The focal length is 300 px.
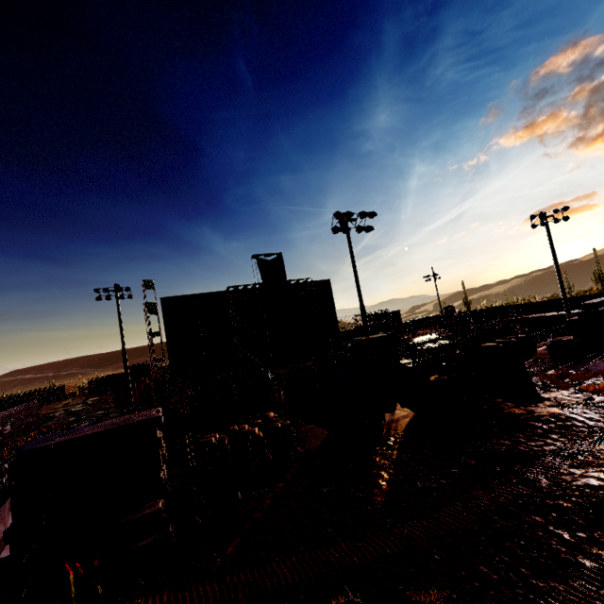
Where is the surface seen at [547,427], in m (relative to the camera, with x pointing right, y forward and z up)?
(8.89, 10.92, -4.56)

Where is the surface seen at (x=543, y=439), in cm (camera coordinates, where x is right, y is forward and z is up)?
(825, 1034, -470)

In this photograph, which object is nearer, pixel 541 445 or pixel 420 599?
pixel 420 599

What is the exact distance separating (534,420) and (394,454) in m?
5.62

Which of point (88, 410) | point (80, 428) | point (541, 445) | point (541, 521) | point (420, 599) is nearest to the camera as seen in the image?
point (420, 599)

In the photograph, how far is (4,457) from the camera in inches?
672

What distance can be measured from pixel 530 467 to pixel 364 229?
43.2ft

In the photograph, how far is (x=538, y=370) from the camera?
18219 mm

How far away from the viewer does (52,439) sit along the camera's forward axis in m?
10.1

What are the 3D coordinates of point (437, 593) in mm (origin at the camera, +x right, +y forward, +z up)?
(2494, 5562, -5363)

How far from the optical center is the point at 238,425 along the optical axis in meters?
26.1

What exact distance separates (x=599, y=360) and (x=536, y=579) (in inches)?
748

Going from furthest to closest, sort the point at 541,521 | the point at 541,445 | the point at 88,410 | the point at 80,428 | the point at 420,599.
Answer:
the point at 88,410 → the point at 80,428 → the point at 541,445 → the point at 541,521 → the point at 420,599

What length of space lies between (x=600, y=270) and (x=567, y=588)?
2734 inches

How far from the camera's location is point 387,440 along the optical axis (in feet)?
41.1

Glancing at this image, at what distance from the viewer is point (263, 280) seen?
1593 inches

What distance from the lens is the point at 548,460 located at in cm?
905

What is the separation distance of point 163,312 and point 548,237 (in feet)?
134

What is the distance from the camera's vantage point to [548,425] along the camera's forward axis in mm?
11039

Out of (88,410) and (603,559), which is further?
(88,410)

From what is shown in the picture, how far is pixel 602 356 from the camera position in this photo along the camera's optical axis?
1936 centimetres

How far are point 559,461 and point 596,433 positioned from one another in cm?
245

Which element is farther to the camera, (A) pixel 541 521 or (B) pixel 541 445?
(B) pixel 541 445
